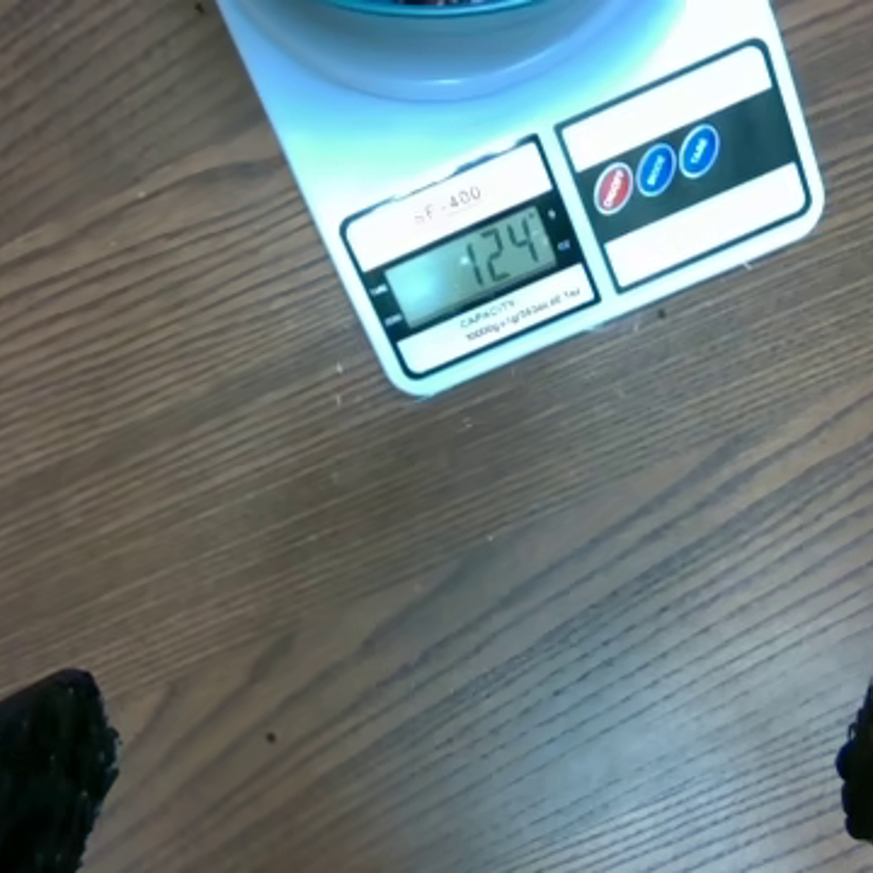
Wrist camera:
Say whether the scale at pixel <687, 231> is less than 9 cm from the pincer tips. Write 1 for yes and 0 for no.
0

